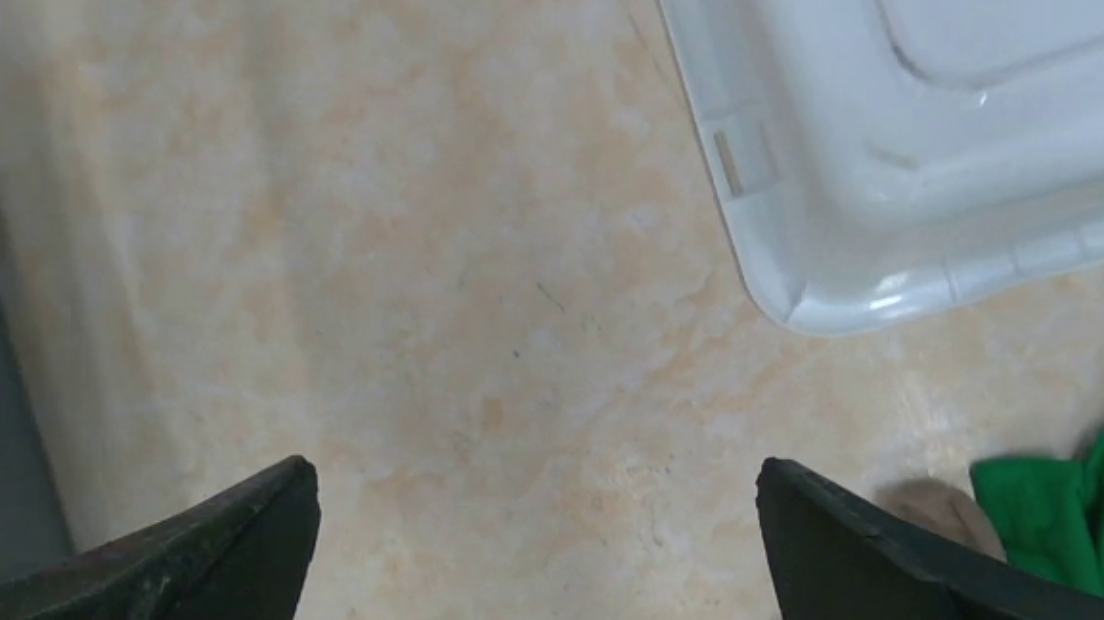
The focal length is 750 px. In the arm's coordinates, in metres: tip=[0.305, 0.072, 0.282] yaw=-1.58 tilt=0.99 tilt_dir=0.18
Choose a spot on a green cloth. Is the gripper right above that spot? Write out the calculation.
Green cloth: at (1085, 525)
Spot straight below the gripper: (683, 452)
Error right in the picture ~ 0.184 m
Error up in the picture ~ -0.031 m
Picture right, in the arm's axes = (cos(yaw), sin(yaw)) = (cos(-1.58), sin(-1.58)) = (-0.009, -1.000)
Picture up, in the arm's axes = (-sin(yaw), cos(yaw)) = (1.000, -0.009)
Move = error right * picture right + error up * picture up = 0.184 * (-0.009, -1.000) + (-0.031) * (1.000, -0.009) = (-0.033, -0.184) m
New position = tip + move = (0.305, 0.072) + (-0.033, -0.184) = (0.272, -0.112) m
Distance to move = sqrt((-0.033)**2 + (-0.184)**2) = 0.187 m
Lined up (within 0.02 m)? 0.187 >= 0.02, so no
